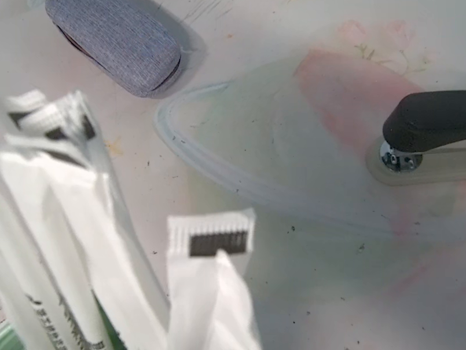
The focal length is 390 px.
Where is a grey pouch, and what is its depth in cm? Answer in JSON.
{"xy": [112, 31], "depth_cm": 34.0}
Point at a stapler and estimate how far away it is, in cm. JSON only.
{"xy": [455, 134], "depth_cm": 23.0}
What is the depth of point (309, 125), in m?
0.310
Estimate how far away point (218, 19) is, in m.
0.370
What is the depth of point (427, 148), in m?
0.241
